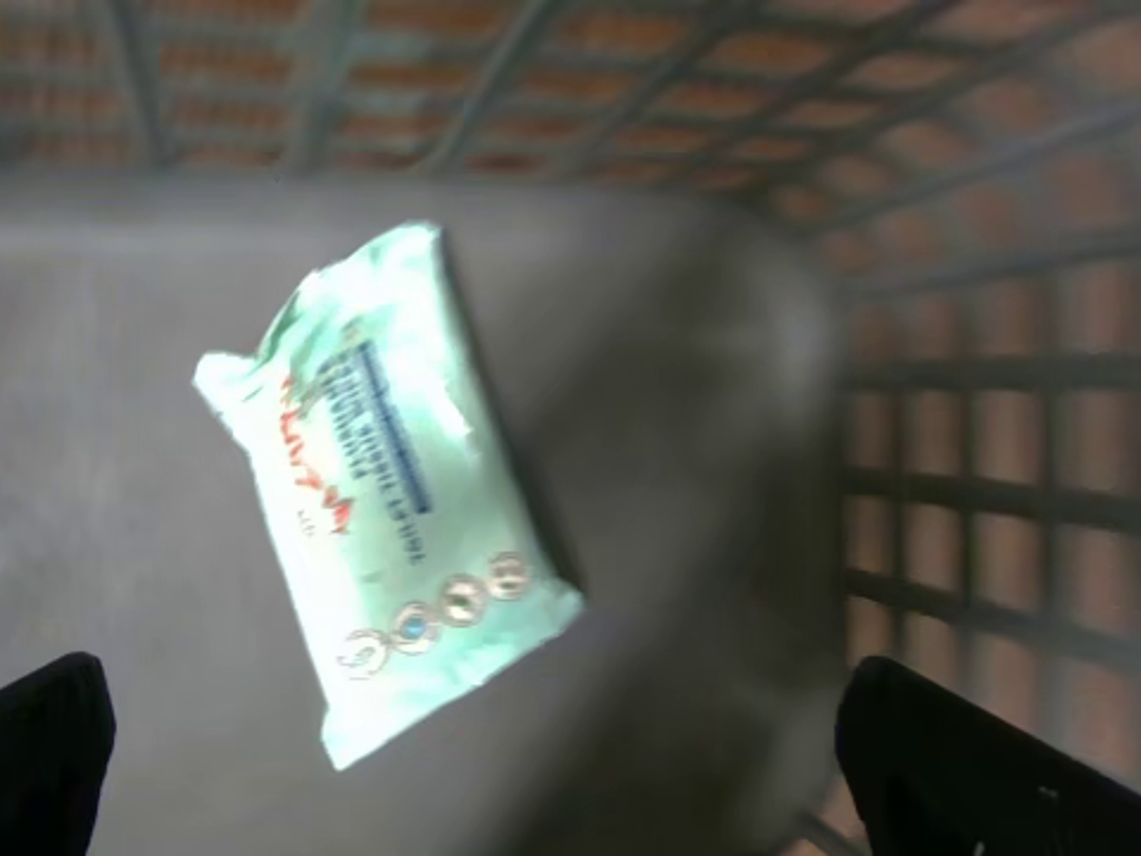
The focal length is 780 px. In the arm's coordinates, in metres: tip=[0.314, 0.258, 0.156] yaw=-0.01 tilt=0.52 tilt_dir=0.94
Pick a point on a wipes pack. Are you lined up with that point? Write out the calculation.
Wipes pack: pixel (386, 486)
Going straight down, the gripper lands at: (322, 530)
Gap right in the image ≈ 0.018 m
Gap up in the image ≈ 0.012 m
Image right, in the arm's axes = (cos(yaw), sin(yaw)) = (cos(-0.01), sin(-0.01)) = (1.000, -0.010)
Image up, in the arm's axes = (-sin(yaw), cos(yaw)) = (0.010, 1.000)
Move = gap right * image right + gap up * image up = 0.018 * (1.000, -0.010) + 0.012 * (0.010, 1.000) = (0.018, 0.012) m
New position = tip + move = (0.314, 0.258) + (0.018, 0.012) = (0.332, 0.270) m
Length of the move = sqrt(0.018^2 + 0.012^2) = 0.022 m
Lined up (within 0.02 m)? 0.022 >= 0.02, so no
